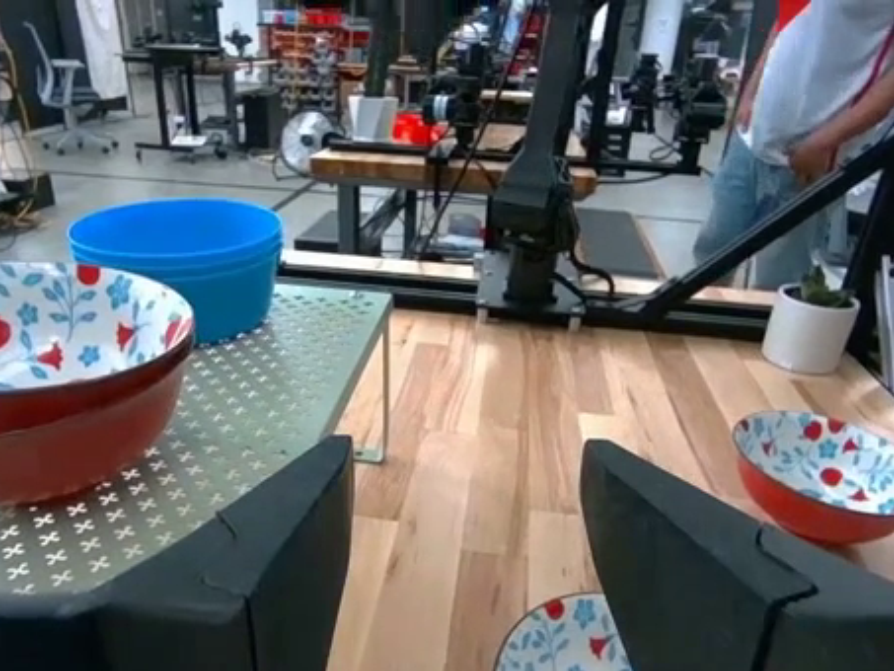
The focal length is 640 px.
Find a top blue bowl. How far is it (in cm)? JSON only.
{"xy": [200, 229], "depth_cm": 42.4}
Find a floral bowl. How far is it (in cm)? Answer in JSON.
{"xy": [835, 482], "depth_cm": 46.7}
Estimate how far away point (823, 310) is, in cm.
63.7
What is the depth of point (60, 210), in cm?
428.7
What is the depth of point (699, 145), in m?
1.756
